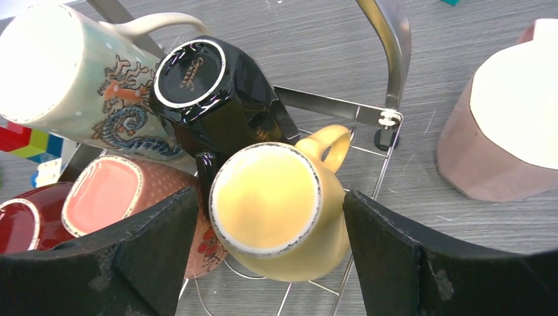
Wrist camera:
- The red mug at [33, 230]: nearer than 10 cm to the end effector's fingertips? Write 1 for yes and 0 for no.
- 0
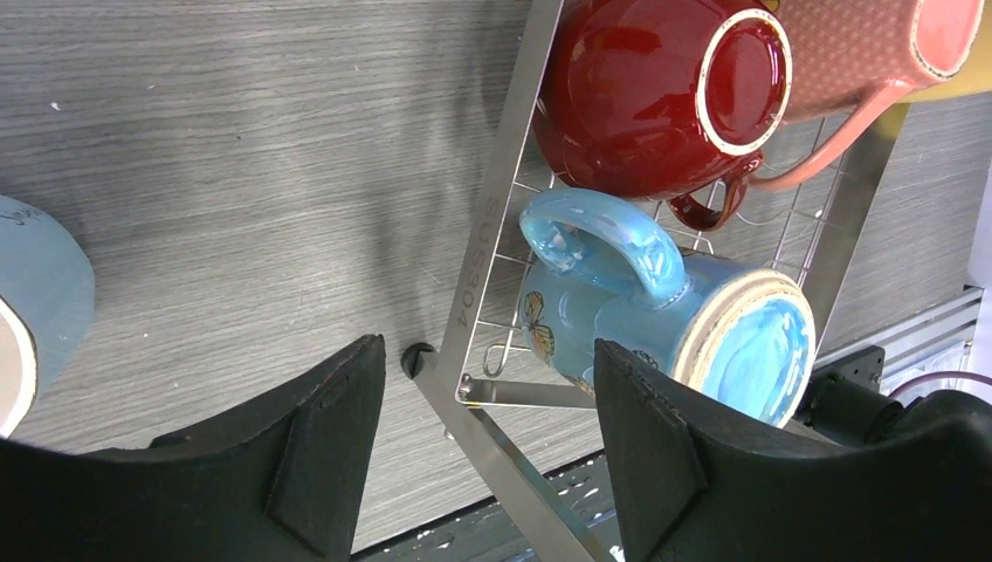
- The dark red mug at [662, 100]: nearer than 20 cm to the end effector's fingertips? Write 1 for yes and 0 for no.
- 1
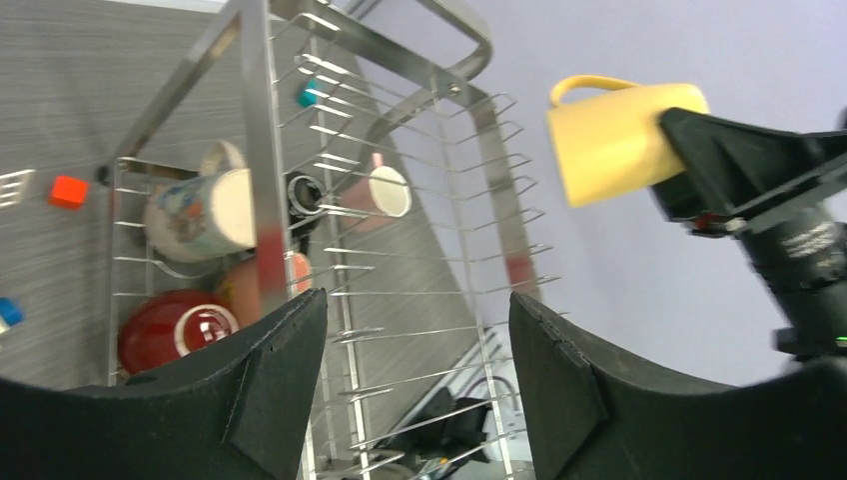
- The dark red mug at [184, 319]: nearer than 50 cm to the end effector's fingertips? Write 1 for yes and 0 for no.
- 1
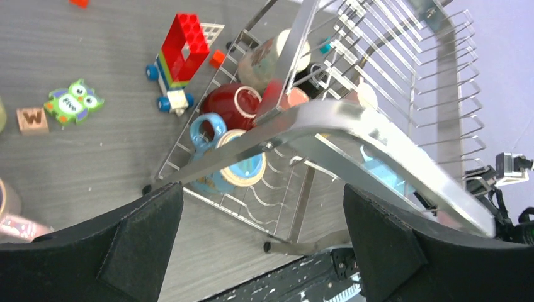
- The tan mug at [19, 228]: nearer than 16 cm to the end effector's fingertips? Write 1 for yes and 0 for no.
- 0
